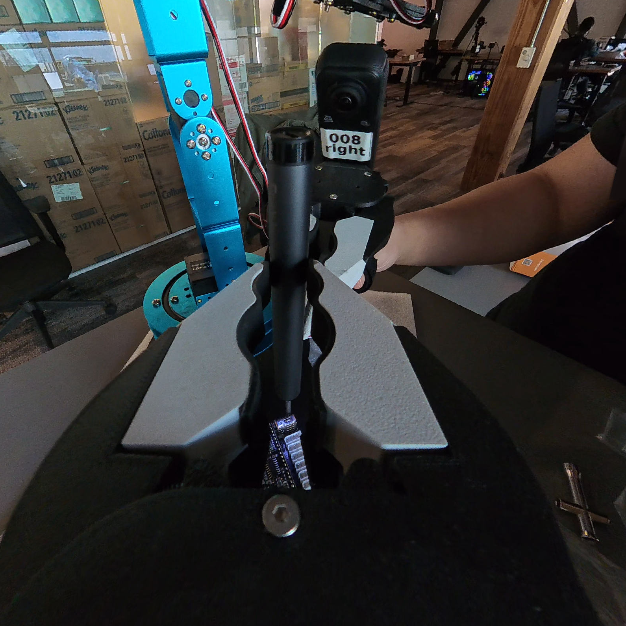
Based on this photo, what's the distance between the surface at 125,108 and the surface at 52,358? In centimetres, please. -> About 228cm.
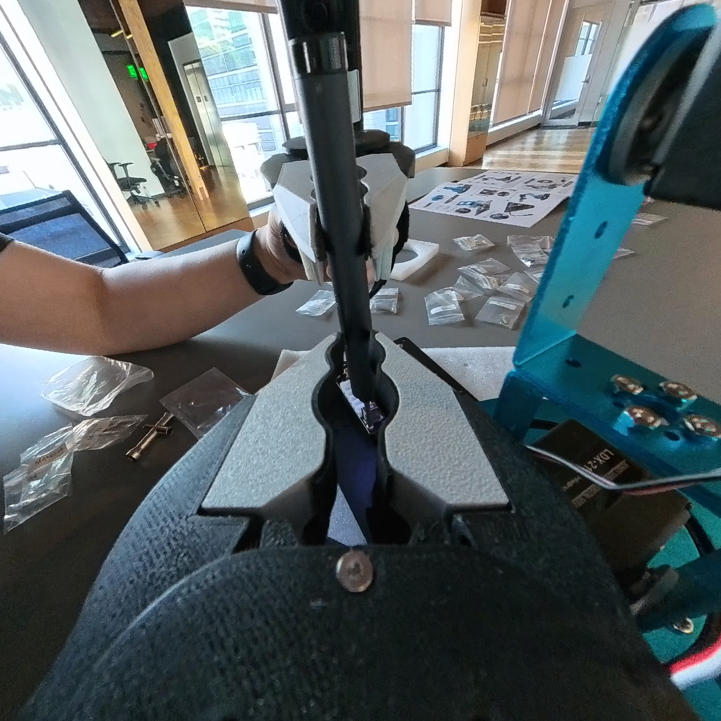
Based on this photo, what's the distance between the surface at 367,102 and the surface at 312,41? In centimetres, please. -> About 525cm.
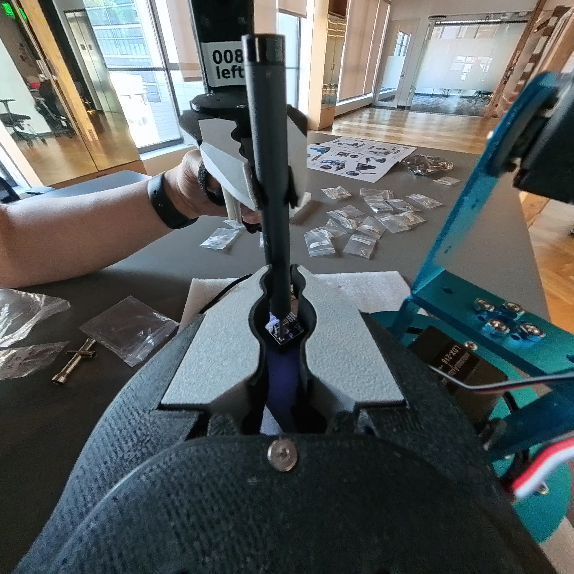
Based on this photo, what's the distance between the surface at 98,166 and the surface at 77,318? In centimetres, please. -> About 296cm.
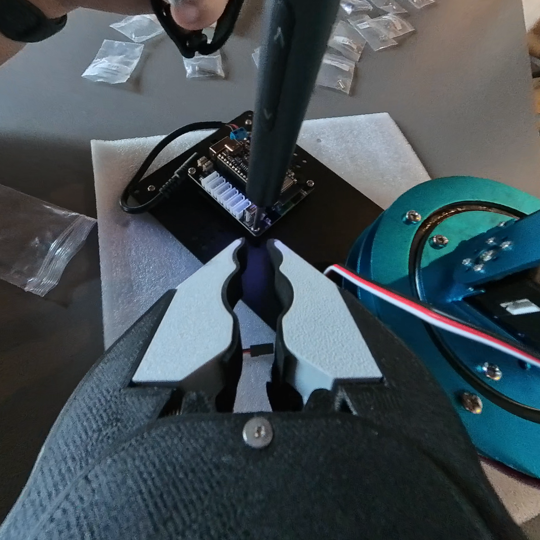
Based on this photo, what's the distance between the surface at 511,452 and the surface at 240,151? In centimetres, please. -> About 19cm.
